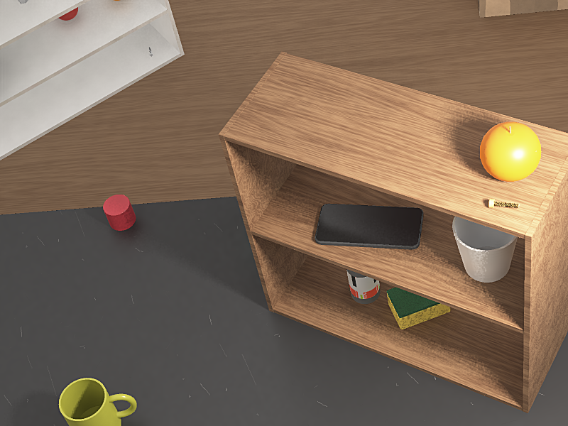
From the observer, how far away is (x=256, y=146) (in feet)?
5.139

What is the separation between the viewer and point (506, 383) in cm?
175.9

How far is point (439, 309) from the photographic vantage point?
184.1 cm

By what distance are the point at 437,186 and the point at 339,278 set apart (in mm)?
493

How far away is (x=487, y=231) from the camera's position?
1.639 metres

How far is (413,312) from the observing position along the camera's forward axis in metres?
1.822

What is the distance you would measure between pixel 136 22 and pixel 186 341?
65.30 inches

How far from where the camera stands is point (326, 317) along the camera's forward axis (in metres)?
1.888

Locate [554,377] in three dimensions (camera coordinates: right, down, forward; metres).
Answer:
(0.416, 0.253, 1.762)

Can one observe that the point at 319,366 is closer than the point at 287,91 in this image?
No

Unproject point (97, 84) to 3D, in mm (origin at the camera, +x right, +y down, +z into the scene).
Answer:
(-565, -391, 3472)

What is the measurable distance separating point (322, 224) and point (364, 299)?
0.212 metres

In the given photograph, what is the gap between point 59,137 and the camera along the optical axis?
132.61 inches

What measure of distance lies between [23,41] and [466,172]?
7.200ft

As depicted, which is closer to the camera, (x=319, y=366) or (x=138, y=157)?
(x=319, y=366)

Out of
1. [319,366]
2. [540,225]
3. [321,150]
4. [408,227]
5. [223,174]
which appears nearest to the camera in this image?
[540,225]

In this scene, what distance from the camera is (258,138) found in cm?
157.6
